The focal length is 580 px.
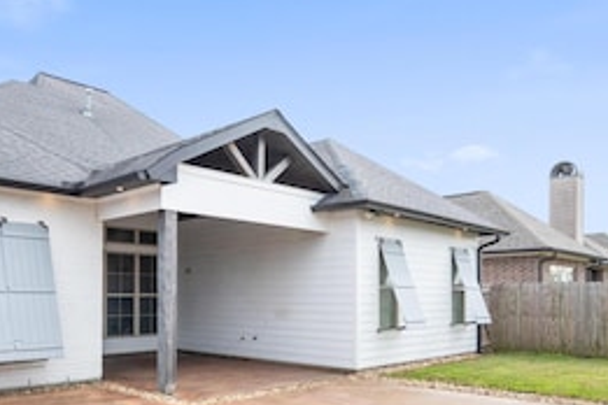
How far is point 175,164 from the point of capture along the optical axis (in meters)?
7.89

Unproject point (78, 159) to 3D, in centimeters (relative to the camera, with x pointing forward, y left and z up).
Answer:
(1071, 431, 76)

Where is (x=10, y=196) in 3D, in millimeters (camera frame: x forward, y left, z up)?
(7930, 4222, 59)

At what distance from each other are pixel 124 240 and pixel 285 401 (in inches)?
235

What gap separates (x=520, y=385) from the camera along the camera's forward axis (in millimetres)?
9160

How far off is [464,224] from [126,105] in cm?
988

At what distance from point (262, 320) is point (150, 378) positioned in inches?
117

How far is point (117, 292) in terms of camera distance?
1189cm

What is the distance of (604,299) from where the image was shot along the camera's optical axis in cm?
1361

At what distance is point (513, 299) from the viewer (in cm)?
1476

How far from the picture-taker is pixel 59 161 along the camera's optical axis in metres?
9.06

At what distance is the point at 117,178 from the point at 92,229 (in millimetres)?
1514

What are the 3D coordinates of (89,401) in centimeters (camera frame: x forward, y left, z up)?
(714, 286, -265)

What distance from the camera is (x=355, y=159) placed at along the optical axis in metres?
13.0

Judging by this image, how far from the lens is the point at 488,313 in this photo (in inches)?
544

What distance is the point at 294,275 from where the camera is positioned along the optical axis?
11063 mm
